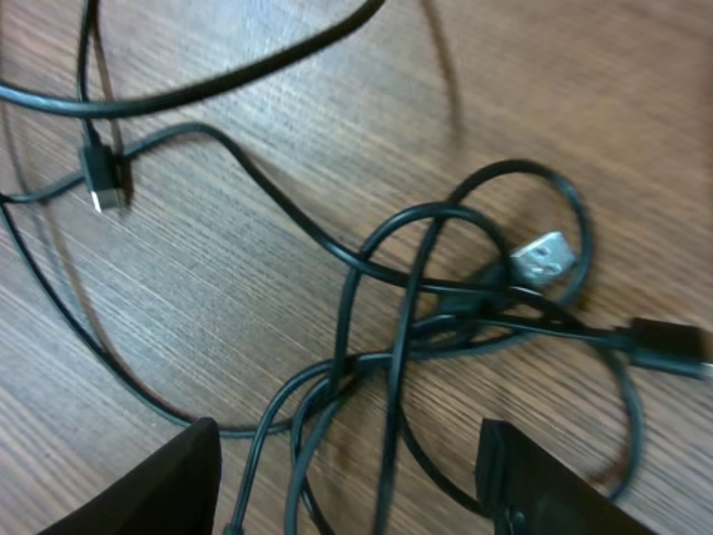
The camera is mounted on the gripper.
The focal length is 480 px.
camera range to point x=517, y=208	140 mm
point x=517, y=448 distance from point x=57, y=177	185 mm
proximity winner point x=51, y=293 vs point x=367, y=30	point x=367, y=30
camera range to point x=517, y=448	80 mm
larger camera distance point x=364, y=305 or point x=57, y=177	point x=57, y=177
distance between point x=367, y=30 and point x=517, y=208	71 mm
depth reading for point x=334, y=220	154 mm
